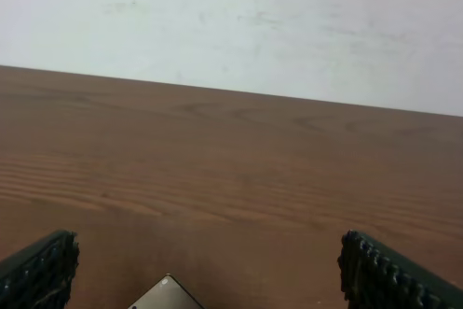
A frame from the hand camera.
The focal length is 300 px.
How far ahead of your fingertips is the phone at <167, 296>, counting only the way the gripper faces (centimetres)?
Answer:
8.9
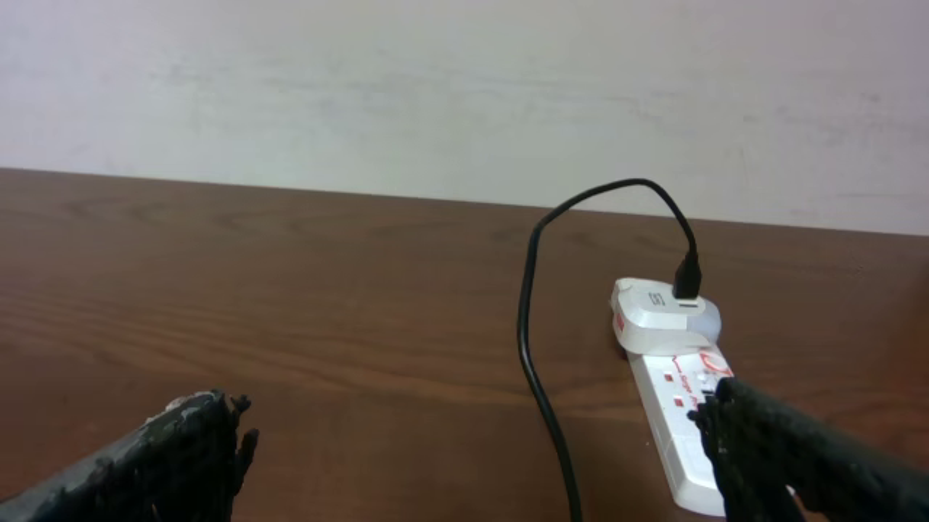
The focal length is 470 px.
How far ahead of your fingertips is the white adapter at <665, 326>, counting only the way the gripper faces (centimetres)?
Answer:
20.9
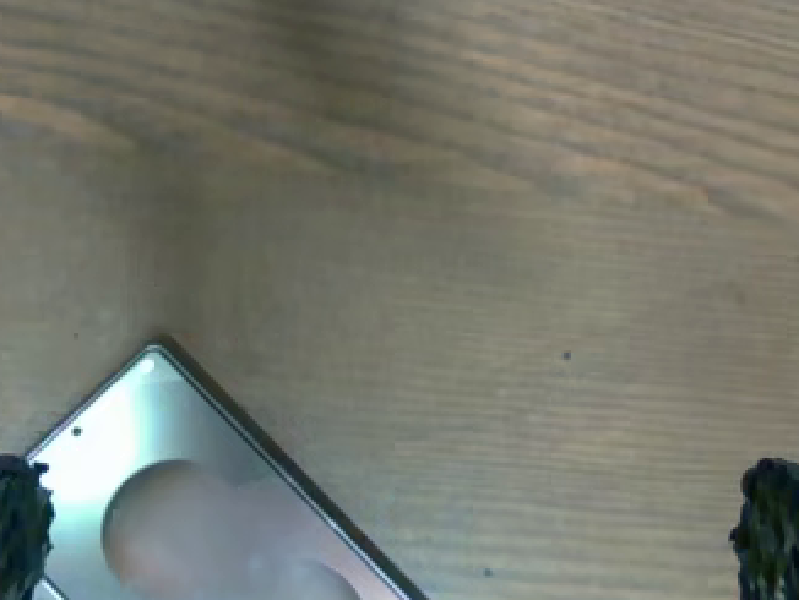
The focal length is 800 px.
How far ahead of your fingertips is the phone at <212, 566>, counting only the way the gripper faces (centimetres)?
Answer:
11.8
